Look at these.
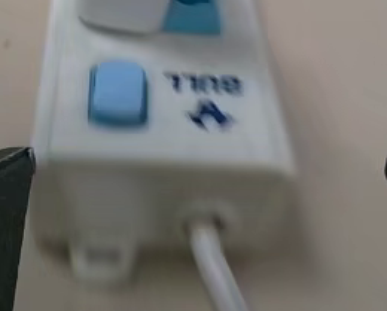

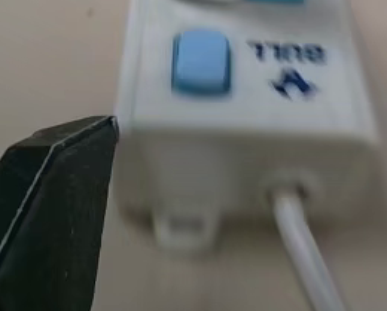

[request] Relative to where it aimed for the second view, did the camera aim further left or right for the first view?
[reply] Right.
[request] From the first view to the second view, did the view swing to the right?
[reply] No.
